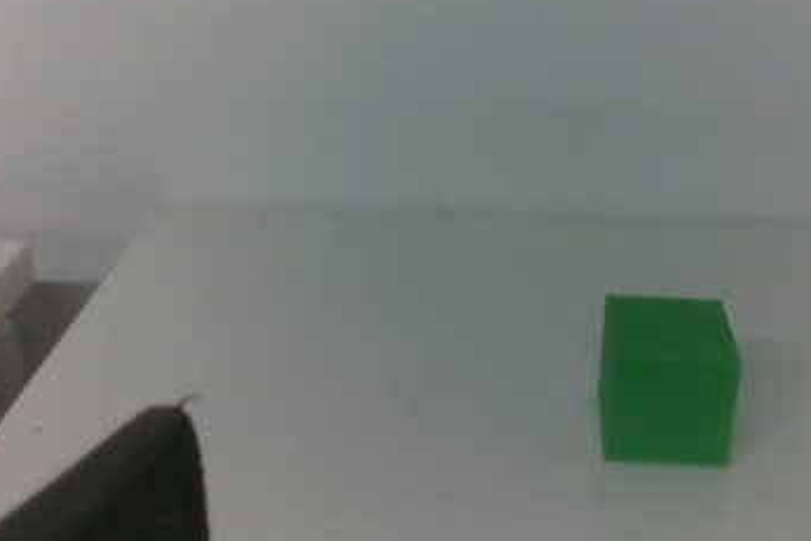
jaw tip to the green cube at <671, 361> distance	30.6cm
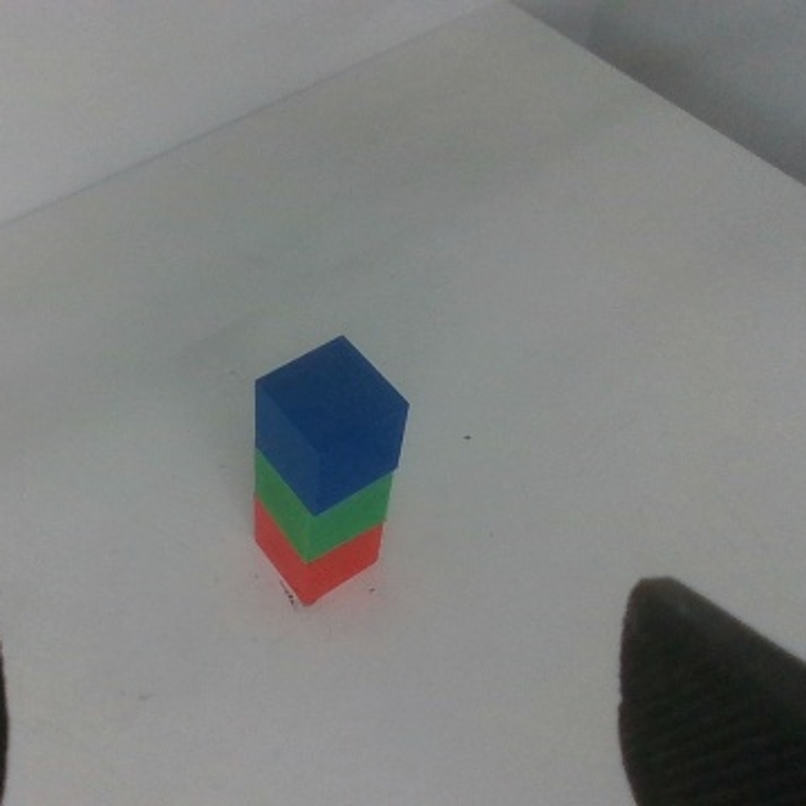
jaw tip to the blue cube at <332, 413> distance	32.8cm
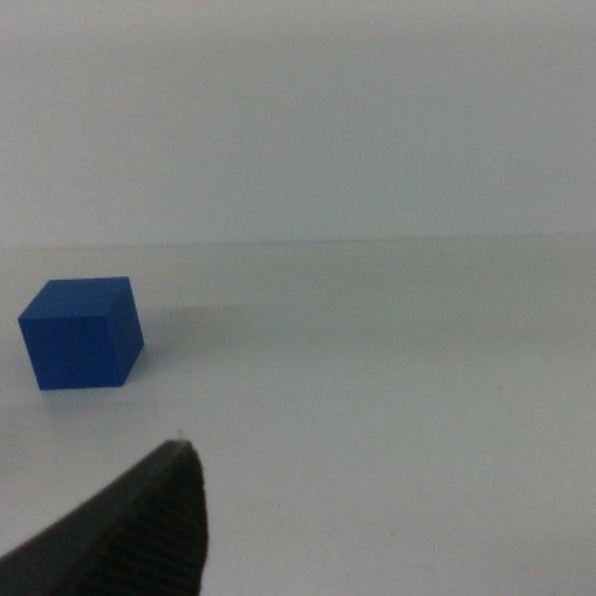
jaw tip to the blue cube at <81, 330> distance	36.6cm
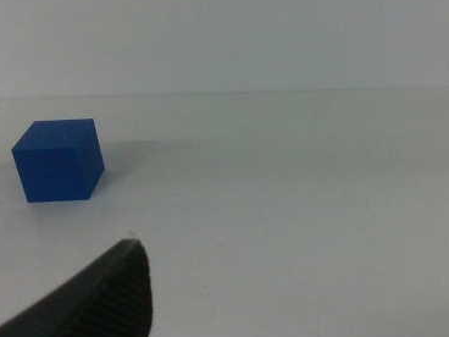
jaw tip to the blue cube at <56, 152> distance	36.5cm
